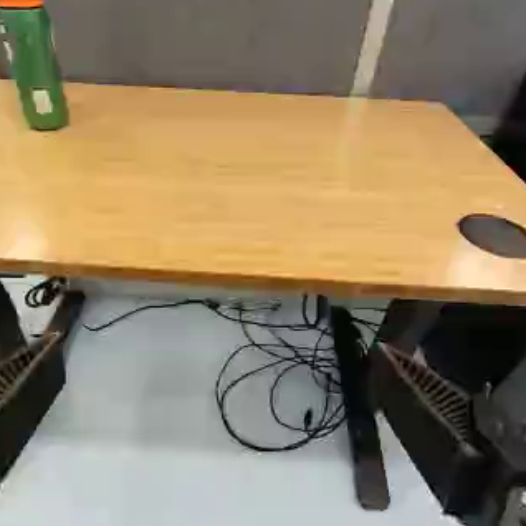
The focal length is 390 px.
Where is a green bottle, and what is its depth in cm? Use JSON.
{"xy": [35, 68], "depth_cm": 63.2}
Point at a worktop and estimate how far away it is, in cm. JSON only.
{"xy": [219, 187], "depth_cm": 57.8}
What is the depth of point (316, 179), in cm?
60.6
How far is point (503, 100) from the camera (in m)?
0.901
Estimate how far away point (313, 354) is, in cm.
117.0
